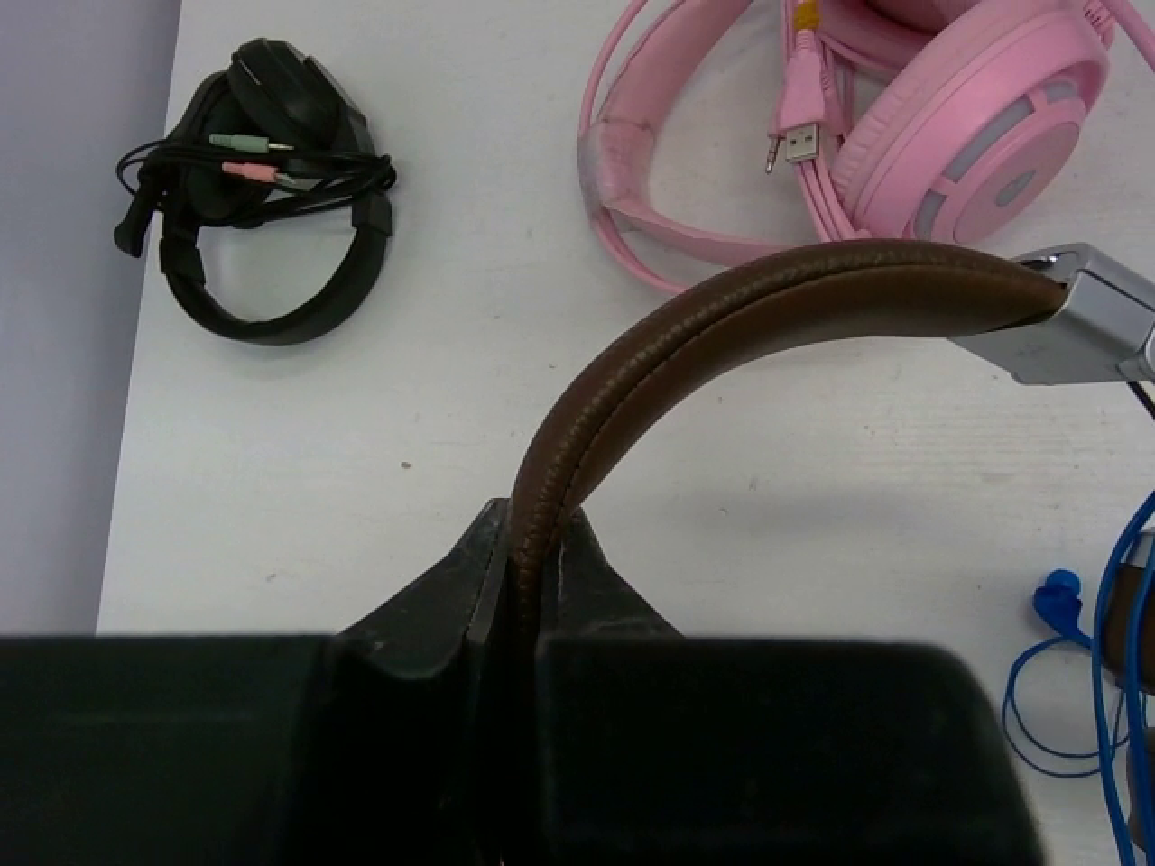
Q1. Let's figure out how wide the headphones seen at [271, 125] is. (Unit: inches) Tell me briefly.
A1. About 6.5 inches.

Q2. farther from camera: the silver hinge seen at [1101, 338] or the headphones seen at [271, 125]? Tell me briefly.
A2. The headphones lies farther out.

